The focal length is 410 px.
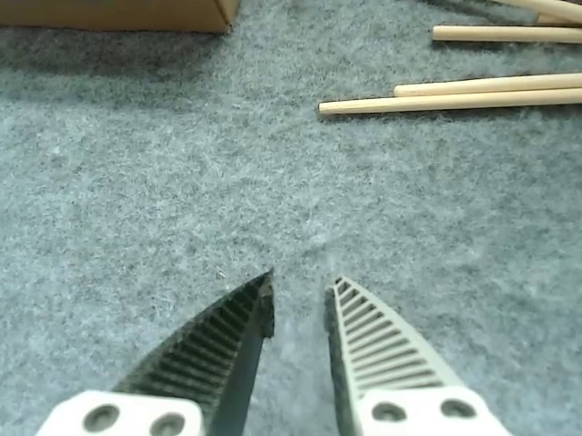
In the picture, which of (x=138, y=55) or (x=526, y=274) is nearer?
(x=526, y=274)

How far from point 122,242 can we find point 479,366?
0.145 meters

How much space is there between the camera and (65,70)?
8.06 inches

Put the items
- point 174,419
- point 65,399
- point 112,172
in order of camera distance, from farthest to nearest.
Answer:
point 112,172 > point 65,399 > point 174,419

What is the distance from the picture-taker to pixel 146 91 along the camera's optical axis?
19.3cm

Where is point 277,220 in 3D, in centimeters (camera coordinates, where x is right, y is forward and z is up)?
(-0.5, 16.5, -0.1)

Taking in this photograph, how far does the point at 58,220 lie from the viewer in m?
0.183

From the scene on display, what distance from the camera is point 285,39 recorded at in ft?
0.614

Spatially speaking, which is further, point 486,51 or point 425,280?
point 486,51

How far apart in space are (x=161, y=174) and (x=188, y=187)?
1.5cm

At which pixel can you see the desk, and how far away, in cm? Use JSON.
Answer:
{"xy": [137, 136], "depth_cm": 18.7}

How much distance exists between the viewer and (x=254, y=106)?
0.181m

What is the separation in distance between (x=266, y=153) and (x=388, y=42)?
7.1 cm

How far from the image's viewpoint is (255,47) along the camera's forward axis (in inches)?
7.42

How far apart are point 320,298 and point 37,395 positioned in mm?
119

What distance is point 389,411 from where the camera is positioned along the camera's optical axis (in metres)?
0.069

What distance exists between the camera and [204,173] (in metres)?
0.176

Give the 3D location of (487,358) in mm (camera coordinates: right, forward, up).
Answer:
(66, 139, -47)
